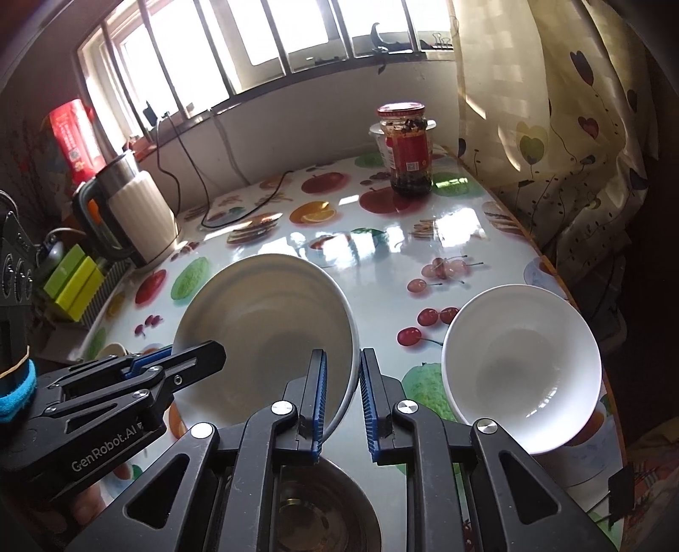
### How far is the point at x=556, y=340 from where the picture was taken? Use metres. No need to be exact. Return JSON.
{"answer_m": 0.13}

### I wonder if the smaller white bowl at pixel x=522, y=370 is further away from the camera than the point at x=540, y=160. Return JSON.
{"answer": false}

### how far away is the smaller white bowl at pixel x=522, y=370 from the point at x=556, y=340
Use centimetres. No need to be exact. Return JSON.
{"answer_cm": 3}

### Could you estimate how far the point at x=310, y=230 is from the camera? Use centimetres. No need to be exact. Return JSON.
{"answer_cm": 36}

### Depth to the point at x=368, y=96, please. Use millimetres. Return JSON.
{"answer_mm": 445}

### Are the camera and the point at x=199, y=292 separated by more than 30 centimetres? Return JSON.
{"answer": false}

